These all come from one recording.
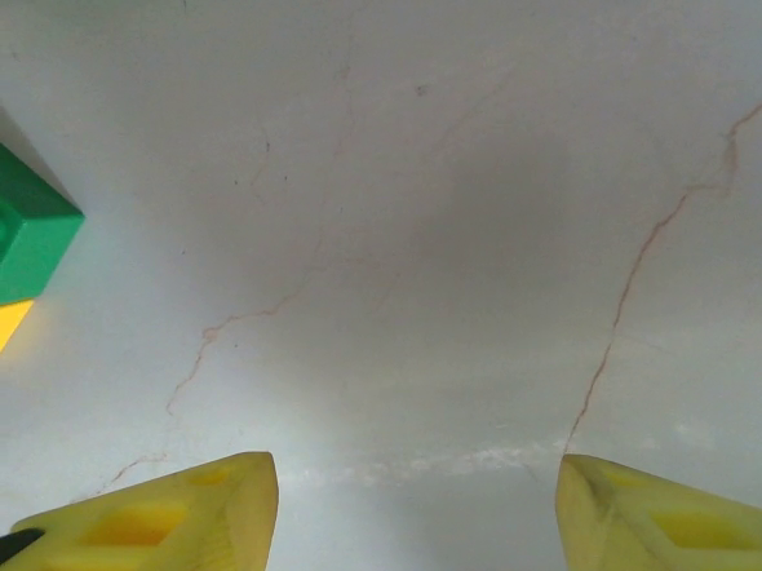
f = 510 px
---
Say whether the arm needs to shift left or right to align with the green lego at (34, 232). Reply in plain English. Horizontally, the green lego at (34, 232) is offset from the gripper to the left.
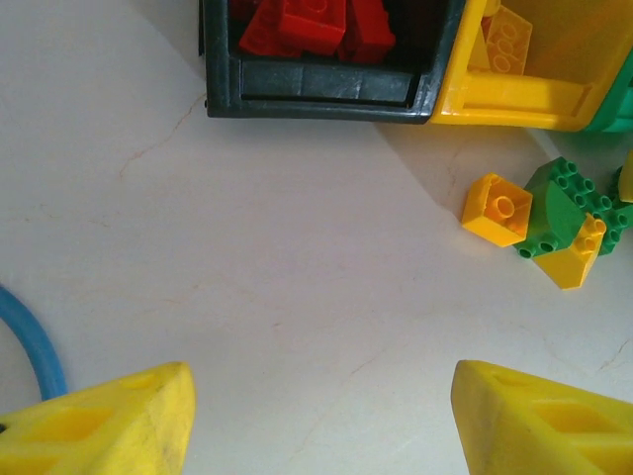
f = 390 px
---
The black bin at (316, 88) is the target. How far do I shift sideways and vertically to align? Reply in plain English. The planar move that aligns the end effector with the black bin at (316, 88) is 0.003 m left and 0.055 m up.
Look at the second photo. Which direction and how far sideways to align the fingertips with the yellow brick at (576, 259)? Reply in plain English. The lateral shift required before the jaws line up with the yellow brick at (576, 259) is 0.149 m right.
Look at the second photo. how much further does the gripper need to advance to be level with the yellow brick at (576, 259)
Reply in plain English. Projected onto the approach axis, the distance from the fingertips to the yellow brick at (576, 259) comes to 0.130 m.
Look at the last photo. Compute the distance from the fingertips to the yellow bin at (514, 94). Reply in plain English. Distance from the claw tips to the yellow bin at (514, 94) is estimated at 0.210 m.
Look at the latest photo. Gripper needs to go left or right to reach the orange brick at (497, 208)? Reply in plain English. To grasp the orange brick at (497, 208), the jaws have to slide right.
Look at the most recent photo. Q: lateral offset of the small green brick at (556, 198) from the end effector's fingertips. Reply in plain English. Centering the tool tip on the small green brick at (556, 198) calls for a sideways translation of 0.138 m right.
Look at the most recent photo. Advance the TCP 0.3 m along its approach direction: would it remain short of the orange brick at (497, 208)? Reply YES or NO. NO
